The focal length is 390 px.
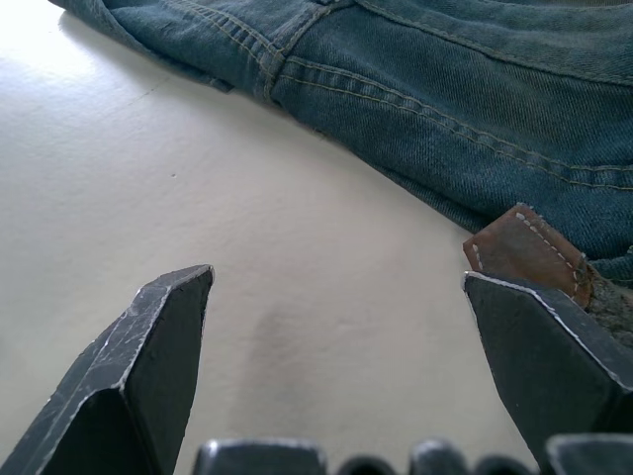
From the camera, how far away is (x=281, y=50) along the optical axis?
17.5 cm

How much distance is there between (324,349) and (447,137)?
0.319ft

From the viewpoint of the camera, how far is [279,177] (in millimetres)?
160

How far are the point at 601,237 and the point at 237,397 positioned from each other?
0.128 meters

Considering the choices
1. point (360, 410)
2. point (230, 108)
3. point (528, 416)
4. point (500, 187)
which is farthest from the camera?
point (230, 108)

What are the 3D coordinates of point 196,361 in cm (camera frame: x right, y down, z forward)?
(-2.9, 2.9, 9.1)

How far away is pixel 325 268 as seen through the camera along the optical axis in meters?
0.135

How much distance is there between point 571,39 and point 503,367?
0.542 ft

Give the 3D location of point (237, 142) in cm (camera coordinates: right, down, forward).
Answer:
(-3.6, -4.3, 17.4)

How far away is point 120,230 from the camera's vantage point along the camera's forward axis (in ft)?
0.497

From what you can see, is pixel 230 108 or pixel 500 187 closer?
pixel 500 187

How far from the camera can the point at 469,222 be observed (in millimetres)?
148

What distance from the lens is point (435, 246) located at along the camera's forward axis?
0.139 meters

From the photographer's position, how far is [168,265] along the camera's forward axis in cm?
14.0

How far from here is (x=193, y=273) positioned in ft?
0.315

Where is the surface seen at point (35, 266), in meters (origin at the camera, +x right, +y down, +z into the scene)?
(-0.107, 0.010, 0.143)

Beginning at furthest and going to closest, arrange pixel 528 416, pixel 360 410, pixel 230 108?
pixel 230 108 → pixel 360 410 → pixel 528 416

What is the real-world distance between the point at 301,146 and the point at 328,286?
6.8 centimetres

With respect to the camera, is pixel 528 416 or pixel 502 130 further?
pixel 502 130

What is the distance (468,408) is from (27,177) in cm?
20.0

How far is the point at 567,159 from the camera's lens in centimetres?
14.5

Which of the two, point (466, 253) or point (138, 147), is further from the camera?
point (138, 147)

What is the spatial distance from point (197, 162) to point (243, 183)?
2.6cm
